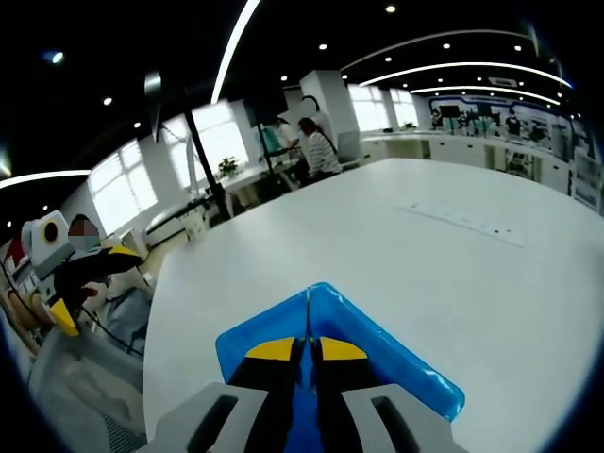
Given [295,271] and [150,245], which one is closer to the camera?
[295,271]

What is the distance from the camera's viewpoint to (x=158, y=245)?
345.0 centimetres

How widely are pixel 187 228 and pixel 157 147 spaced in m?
4.060

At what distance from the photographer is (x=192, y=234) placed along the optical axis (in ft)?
1.772

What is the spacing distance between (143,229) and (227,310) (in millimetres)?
4501

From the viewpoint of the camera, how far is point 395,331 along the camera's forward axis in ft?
0.560

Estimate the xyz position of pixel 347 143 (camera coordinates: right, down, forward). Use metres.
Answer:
(0.527, -1.202, 2.185)

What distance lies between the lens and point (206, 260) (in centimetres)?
43.4

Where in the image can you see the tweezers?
(308, 320)

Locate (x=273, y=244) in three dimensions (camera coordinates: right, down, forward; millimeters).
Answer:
(-65, 6, 409)

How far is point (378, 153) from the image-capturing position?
2.774 m

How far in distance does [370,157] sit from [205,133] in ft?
10.819

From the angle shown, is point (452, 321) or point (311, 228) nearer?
point (452, 321)

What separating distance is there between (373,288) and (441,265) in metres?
0.105

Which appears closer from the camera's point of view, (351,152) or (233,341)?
(233,341)

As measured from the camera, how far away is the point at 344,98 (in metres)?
3.269

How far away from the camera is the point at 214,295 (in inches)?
11.90

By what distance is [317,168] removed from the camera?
6.737 ft

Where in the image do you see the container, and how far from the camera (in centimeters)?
(407, 369), 10.1 centimeters
